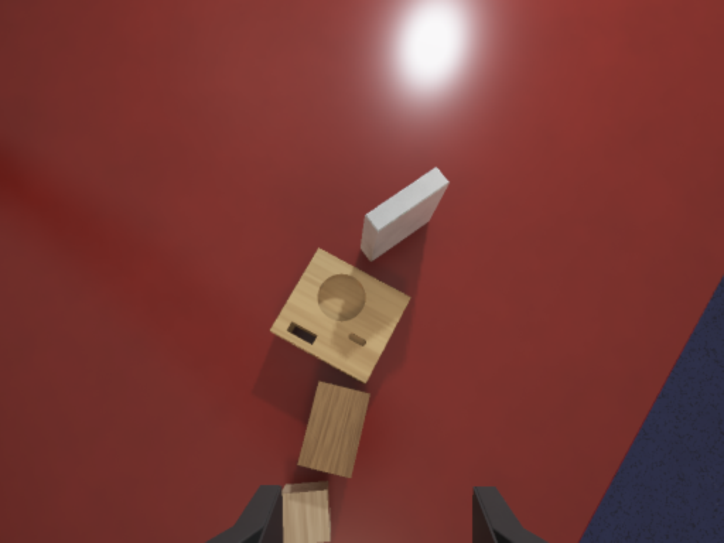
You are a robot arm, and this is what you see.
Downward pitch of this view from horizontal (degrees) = 76°
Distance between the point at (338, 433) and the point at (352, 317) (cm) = 8 centimetres
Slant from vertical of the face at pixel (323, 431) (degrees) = 90°
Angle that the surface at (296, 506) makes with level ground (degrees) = 0°
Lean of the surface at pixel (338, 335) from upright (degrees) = 90°
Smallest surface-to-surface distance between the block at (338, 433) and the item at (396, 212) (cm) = 9 centimetres
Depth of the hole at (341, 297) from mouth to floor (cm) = 1 centimetre
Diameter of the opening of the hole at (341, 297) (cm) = 3 centimetres
